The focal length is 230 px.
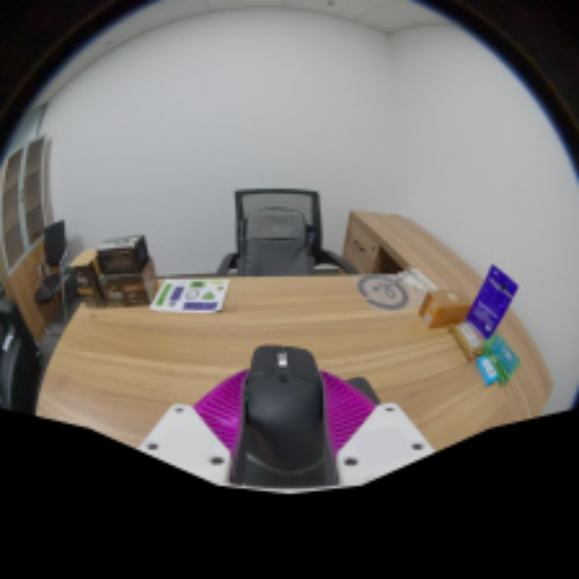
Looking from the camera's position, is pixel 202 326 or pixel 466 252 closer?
pixel 202 326

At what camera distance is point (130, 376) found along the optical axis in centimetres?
33.5

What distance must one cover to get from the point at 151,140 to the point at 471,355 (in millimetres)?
2082

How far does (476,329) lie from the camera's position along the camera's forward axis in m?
0.497

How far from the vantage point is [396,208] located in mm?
1564

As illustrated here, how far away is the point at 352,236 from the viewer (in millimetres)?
1351

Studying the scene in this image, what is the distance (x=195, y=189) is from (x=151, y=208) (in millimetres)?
407

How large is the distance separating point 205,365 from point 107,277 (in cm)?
35.1

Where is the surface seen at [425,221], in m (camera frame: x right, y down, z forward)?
(0.897, -0.447, 1.257)

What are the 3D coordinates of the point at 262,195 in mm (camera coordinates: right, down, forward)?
(-135, -456, 1036)

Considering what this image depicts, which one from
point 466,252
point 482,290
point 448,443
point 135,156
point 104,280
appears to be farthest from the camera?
point 135,156

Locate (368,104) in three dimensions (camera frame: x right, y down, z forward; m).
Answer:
(0.595, -1.395, 1.193)

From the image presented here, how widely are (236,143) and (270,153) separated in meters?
0.254

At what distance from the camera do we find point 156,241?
1623 mm

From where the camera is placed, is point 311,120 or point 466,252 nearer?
point 466,252

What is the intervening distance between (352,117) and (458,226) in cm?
107.6

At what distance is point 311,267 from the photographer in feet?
3.315

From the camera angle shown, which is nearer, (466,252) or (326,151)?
(466,252)

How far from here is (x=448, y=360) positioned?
42.0 cm

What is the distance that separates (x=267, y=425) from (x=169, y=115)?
1842mm

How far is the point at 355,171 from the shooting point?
1.517 m

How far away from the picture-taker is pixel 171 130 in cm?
114.5

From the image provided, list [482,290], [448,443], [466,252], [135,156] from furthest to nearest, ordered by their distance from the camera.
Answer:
[135,156], [466,252], [482,290], [448,443]
